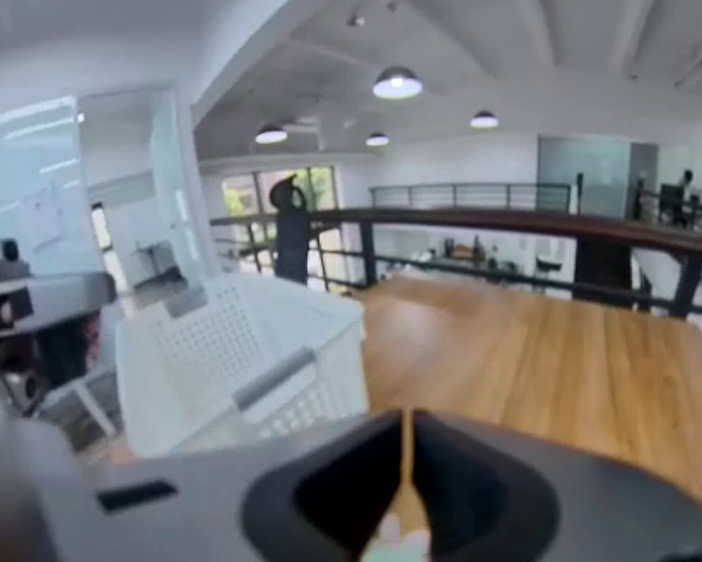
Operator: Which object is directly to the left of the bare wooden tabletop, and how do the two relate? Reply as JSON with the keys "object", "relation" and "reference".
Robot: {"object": "white plastic basket", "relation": "next to", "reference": "wooden tabletop"}
Operator: Give me the range from the camera to the basket at (238, 354). No need to be exact. Use a full sentence.
Robot: In this image, the depth of the basket at (238, 354) is roughly 0.5 meters.
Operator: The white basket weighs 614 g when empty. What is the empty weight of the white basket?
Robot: The white basket weighs 614 g when empty.
Operator: how far is it point (229, 429) to the basket at (238, 354)
No need to be exact. Use a full sentence.
Robot: A string stretched from point (229, 429) to the basket at (238, 354) would measure 0.3 meters.
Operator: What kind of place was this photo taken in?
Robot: An upper level of an open, office-like building
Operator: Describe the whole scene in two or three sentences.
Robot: A gripper at the bottom of the view faces a white perforated container with grey handles and a light brown wooden surface. Behind them, a dark railing overlooks an open space with white walls and hanging dome lamps. Glass panels stand on the left, and bright windows show greenery outside.
